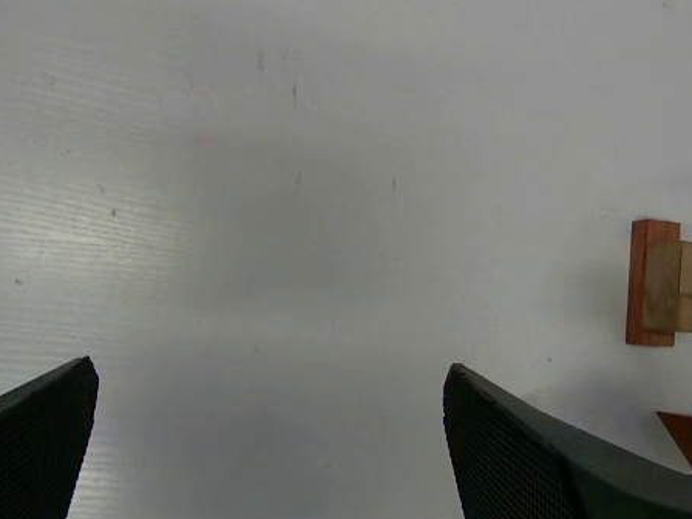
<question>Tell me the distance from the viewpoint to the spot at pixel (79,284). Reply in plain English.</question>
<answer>In this image, the depth of the spot at pixel (79,284) is roughly 331 mm.</answer>
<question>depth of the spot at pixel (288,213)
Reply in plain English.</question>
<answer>The distance from the camera to the spot at pixel (288,213) is 375 mm.</answer>
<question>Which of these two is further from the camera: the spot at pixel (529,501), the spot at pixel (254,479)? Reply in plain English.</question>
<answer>Depth comparison of the spot at pixel (529,501) and the spot at pixel (254,479): the farther is the spot at pixel (254,479).</answer>
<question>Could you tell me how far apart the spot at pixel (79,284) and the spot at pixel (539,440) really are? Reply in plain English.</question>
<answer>Going straight from the spot at pixel (79,284) to the spot at pixel (539,440) covers 299 mm.</answer>
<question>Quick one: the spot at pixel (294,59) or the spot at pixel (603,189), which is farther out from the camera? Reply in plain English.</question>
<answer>Comparing how far the spot at pixel (603,189) and the spot at pixel (294,59) are from the camera, the farther is the spot at pixel (603,189).</answer>
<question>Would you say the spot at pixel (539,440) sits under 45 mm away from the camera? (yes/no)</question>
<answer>no</answer>
